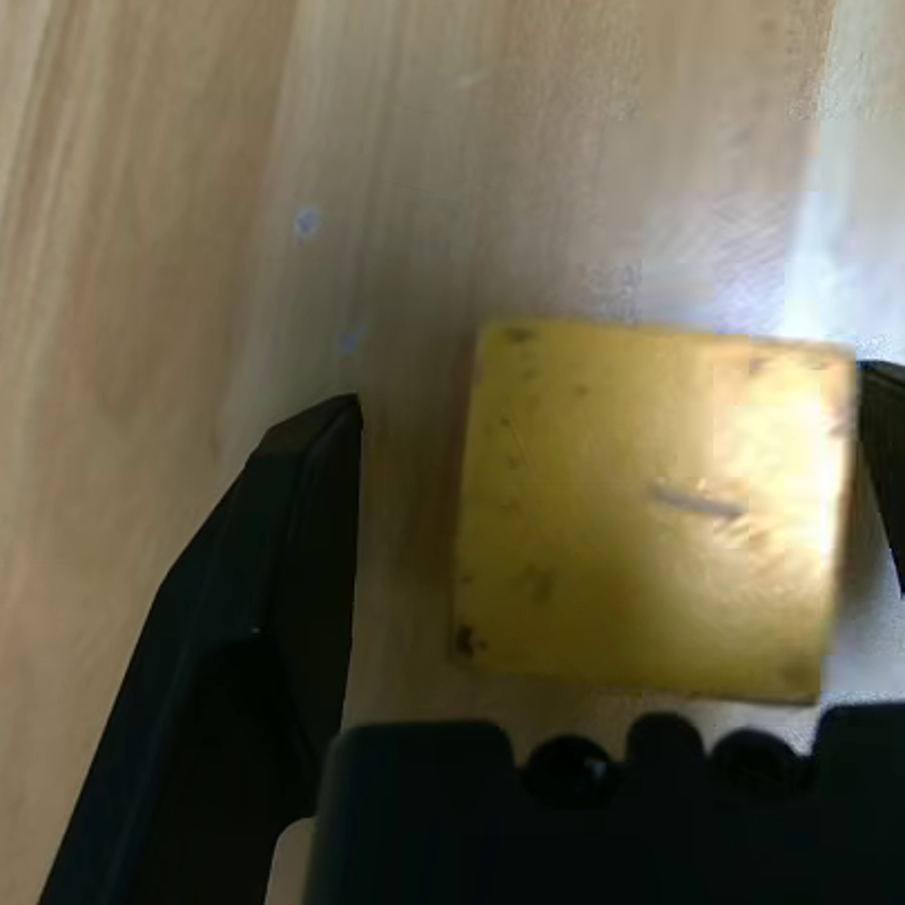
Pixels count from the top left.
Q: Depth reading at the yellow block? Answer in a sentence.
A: The distance between the lens and the yellow block is 0.105 m.
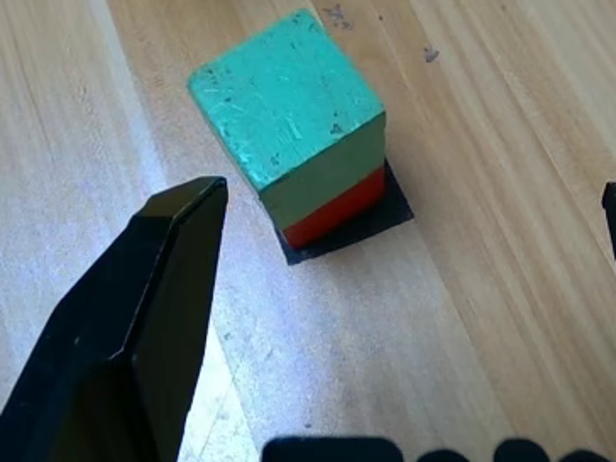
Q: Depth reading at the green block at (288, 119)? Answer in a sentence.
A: The distance between the lens and the green block at (288, 119) is 0.182 m.
